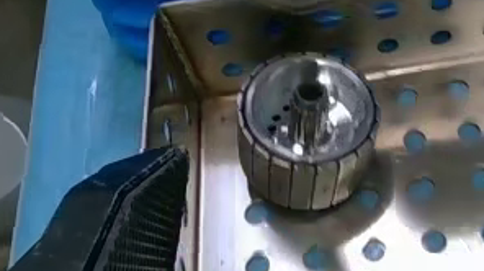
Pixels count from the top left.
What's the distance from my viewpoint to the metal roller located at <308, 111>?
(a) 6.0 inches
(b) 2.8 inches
a
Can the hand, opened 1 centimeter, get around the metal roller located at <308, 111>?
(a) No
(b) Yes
a
